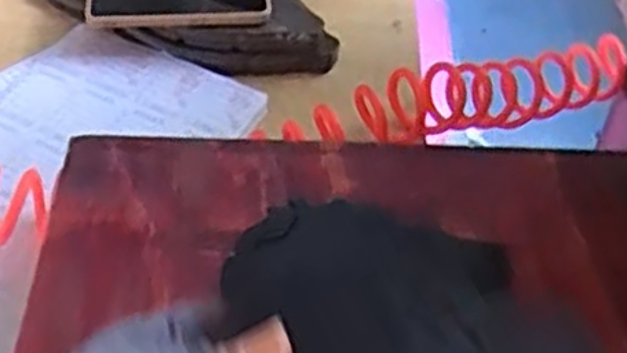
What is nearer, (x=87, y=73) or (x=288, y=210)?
(x=288, y=210)

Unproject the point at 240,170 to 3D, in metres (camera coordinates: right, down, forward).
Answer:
(-0.049, -0.004, 0.625)

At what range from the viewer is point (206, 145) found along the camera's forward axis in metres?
0.640

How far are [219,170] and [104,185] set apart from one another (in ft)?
0.257

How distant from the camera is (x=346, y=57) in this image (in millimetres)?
877

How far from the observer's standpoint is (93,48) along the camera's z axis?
2.680 ft

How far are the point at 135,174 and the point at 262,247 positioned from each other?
13.8 cm

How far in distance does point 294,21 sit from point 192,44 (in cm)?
9.3

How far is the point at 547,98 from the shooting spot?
0.891 m

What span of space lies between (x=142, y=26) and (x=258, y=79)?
11.5 centimetres

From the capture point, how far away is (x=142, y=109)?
0.781m

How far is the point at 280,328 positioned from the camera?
342 millimetres

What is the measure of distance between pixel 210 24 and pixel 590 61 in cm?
37.9

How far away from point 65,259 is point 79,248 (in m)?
0.012

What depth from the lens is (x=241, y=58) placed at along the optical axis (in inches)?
32.49

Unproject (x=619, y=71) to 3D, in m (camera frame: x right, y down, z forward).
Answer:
(0.293, -0.103, 0.927)

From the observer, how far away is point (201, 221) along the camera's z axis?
598 mm

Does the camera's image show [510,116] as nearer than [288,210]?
No

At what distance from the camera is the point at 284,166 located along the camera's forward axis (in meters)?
0.628

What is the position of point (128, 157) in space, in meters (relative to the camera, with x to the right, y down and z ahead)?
(-0.127, -0.013, 0.629)
